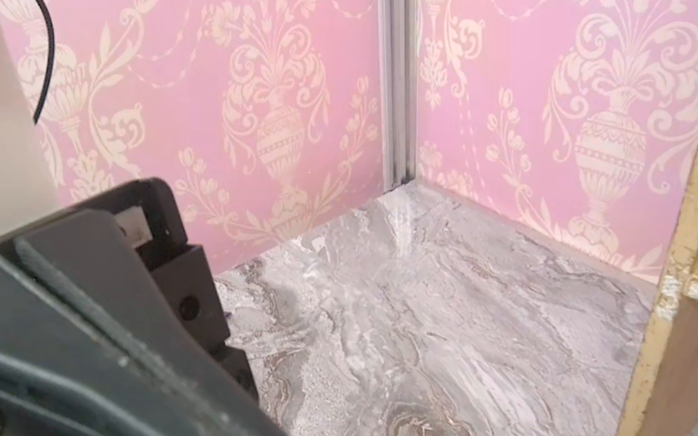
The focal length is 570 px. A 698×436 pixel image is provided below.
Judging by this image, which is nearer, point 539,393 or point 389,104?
point 539,393

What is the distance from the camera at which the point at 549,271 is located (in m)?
0.72

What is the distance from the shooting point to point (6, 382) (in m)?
0.08

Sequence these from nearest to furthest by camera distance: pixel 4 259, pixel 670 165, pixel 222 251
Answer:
pixel 4 259, pixel 670 165, pixel 222 251

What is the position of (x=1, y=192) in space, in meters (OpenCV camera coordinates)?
(-0.079, -0.006, 0.120)

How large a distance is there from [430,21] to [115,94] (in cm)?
43.8

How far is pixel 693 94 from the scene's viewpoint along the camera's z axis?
627 mm

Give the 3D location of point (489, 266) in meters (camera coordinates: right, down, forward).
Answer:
(0.164, 0.061, 0.740)

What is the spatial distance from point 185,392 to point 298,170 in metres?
0.81

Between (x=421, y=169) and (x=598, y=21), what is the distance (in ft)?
1.14

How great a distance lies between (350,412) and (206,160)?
0.39 m

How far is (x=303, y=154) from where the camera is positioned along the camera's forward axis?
2.872 feet

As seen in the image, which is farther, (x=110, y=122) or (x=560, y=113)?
(x=560, y=113)

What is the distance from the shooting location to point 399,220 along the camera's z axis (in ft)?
2.78

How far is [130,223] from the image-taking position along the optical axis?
14.4cm

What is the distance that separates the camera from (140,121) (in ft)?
2.32

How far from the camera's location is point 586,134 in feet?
2.38

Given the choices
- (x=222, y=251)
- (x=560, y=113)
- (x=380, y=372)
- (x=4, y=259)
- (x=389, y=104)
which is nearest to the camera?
(x=4, y=259)

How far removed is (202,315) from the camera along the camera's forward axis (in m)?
0.15

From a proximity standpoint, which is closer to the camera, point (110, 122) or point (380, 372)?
point (380, 372)

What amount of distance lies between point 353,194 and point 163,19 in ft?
1.31

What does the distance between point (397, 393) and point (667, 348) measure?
0.838ft

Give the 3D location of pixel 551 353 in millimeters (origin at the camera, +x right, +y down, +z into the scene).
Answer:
(197, 131, 608)
